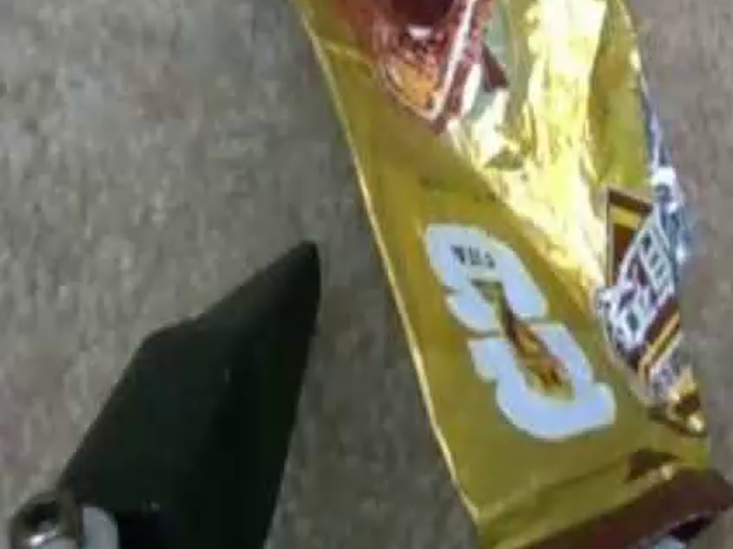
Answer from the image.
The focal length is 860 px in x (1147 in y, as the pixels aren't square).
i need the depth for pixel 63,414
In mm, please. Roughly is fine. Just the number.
140
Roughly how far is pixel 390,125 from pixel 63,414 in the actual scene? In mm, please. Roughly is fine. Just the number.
60
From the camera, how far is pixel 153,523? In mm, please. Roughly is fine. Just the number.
94
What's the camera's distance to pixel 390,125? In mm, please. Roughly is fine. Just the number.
141
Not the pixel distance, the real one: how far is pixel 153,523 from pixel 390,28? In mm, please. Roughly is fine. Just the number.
79
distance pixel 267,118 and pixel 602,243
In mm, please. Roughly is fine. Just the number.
62
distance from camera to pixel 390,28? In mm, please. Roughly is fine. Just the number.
149
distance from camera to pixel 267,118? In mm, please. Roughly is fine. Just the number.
155
